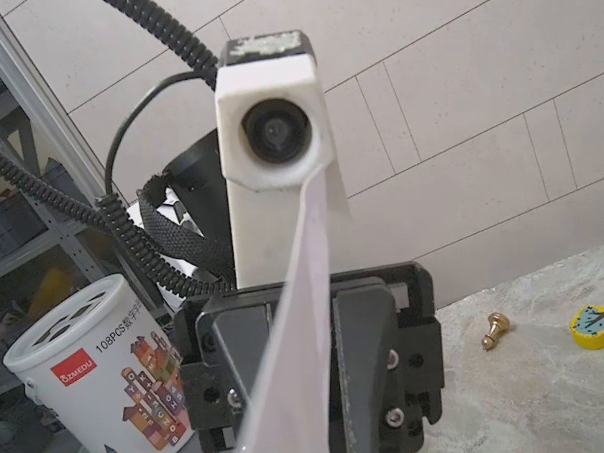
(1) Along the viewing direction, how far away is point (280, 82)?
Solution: 6.2 in
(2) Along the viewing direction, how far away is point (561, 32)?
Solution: 22.7 in
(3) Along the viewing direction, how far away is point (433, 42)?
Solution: 23.8 in
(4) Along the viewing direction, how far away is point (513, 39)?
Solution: 23.2 in
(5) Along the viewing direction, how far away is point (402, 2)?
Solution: 23.5 in
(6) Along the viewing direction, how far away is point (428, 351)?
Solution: 8.1 in
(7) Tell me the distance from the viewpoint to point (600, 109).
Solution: 23.6 in
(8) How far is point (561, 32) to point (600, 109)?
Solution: 4.1 in
